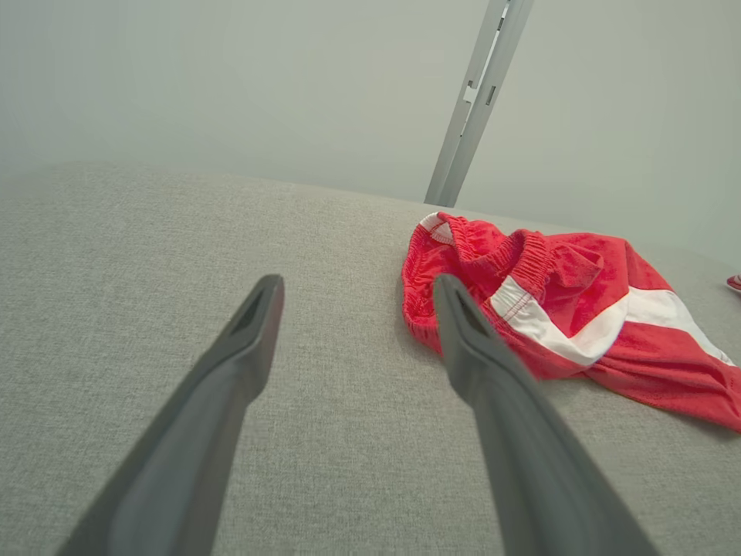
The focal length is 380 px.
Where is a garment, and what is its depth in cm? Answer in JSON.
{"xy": [566, 316], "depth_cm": 25.3}
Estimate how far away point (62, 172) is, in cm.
41.7
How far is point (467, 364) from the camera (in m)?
0.079
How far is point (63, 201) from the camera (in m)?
0.357
